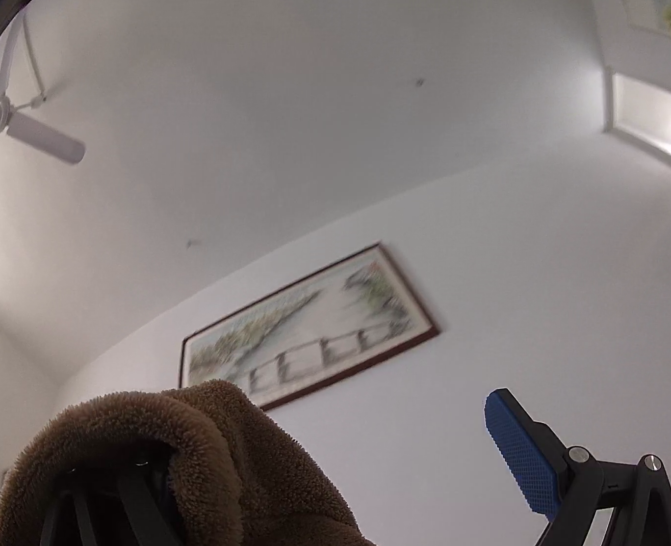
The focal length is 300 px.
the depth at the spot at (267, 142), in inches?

55.7 in.

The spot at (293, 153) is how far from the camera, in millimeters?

1488 mm.

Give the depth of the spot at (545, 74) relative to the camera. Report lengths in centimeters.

138.6 cm.

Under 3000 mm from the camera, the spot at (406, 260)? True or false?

True.

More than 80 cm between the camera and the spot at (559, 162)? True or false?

True.

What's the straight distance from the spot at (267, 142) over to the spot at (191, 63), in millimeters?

591 mm.

